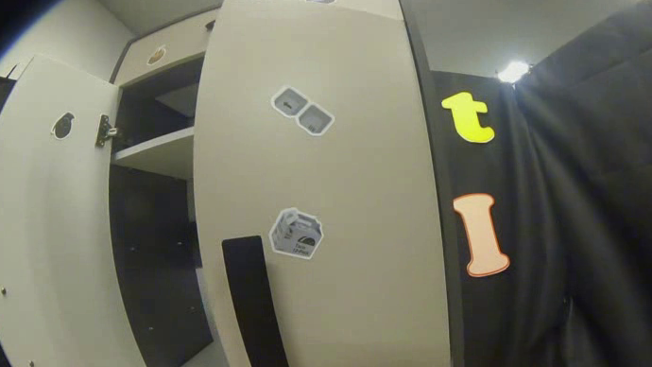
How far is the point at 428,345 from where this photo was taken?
28.9 cm

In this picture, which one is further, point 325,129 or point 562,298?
point 562,298

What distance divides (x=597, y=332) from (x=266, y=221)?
108.2 cm

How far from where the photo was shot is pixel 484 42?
136.2 centimetres

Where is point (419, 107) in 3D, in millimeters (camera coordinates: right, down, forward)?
(105, -107, 336)

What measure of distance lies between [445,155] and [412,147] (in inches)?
1.75

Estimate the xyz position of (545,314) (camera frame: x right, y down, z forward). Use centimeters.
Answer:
(78.2, 49.5, 75.0)

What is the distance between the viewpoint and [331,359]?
11.57 inches

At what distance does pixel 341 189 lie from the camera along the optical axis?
0.327 m

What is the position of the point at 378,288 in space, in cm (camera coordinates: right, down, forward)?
(5.7, 13.0, 30.7)

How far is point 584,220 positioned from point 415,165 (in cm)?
86.3

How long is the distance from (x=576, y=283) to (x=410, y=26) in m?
1.048

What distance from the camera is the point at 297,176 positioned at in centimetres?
33.3

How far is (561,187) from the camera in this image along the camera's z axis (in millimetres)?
845

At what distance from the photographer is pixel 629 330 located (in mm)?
415

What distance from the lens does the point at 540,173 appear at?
97.2 centimetres

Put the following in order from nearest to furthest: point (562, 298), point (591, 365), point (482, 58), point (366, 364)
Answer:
point (366, 364), point (591, 365), point (562, 298), point (482, 58)

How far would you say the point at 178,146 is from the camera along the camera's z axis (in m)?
0.403

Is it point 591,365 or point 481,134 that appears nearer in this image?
point 591,365

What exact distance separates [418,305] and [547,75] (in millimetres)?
1188

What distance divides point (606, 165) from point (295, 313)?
3.215ft

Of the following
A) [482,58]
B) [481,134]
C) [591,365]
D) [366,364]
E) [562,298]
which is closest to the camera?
[366,364]
